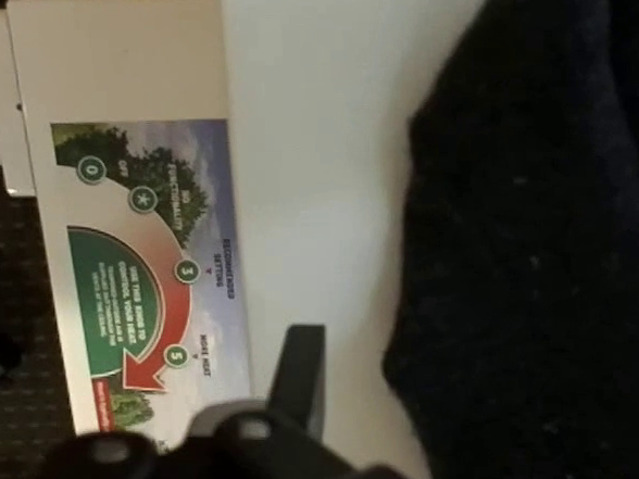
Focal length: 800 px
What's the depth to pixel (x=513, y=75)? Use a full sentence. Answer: Relative to the camera, pixel (x=513, y=75) sits at a depth of 14.5 centimetres.
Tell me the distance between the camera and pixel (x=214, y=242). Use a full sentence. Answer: Measured from the camera, pixel (x=214, y=242) is 36.1 centimetres away.
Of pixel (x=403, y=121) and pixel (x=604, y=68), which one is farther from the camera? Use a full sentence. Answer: Between pixel (x=604, y=68) and pixel (x=403, y=121), the more distant from the lens is pixel (x=403, y=121).
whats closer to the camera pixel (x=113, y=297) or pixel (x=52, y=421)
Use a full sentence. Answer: Measured from the camera, the closer of pixel (x=113, y=297) and pixel (x=52, y=421) is pixel (x=113, y=297).
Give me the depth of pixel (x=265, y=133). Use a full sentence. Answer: The camera's distance to pixel (x=265, y=133) comes out to 16.9 centimetres.
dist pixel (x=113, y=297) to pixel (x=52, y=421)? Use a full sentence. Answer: distance from pixel (x=113, y=297) to pixel (x=52, y=421) is roughly 81.0 centimetres
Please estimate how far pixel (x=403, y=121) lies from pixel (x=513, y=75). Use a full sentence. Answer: distance from pixel (x=403, y=121) to pixel (x=513, y=75) is roughly 2.8 centimetres
